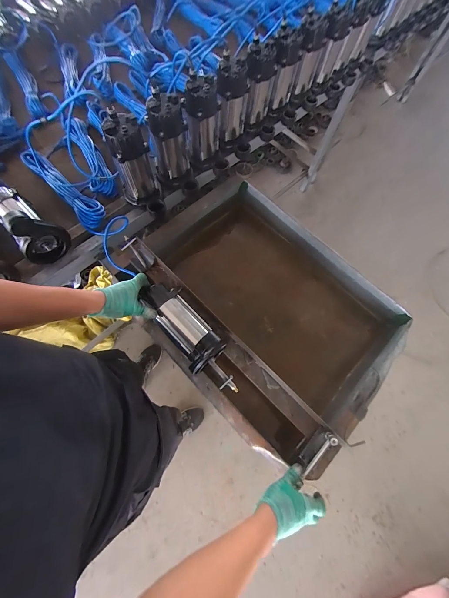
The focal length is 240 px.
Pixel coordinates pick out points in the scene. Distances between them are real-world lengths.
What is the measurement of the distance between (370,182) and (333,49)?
1205mm

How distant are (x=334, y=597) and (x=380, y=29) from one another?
2.451 m

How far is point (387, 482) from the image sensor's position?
123.9cm

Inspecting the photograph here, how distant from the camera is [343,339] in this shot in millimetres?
847

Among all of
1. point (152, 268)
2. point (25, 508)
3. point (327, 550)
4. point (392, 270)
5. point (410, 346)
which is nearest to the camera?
point (25, 508)

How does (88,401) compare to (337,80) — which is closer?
(88,401)

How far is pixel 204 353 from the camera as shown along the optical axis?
0.491 m

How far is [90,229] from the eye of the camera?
0.741m

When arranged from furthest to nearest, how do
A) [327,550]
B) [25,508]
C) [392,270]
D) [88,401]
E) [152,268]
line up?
[392,270] → [327,550] → [152,268] → [88,401] → [25,508]

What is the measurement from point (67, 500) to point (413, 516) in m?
1.659

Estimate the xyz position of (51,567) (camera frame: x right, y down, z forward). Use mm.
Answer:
(-129, 200, 182)

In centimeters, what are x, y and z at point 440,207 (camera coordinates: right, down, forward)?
(160.3, -67.5, 181.2)

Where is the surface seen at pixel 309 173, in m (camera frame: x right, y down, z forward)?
(0.565, -0.838, 1.633)

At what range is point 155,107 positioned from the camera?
0.598 m

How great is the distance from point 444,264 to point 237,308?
1.628m

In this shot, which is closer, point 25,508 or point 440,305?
point 25,508

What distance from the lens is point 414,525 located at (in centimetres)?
116.0

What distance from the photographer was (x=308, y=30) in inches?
29.57

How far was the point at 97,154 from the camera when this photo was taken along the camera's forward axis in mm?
792

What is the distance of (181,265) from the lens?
0.872m

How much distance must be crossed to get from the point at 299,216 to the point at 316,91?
3.036 feet

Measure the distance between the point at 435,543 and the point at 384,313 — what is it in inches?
47.33

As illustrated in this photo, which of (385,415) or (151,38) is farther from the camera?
(385,415)
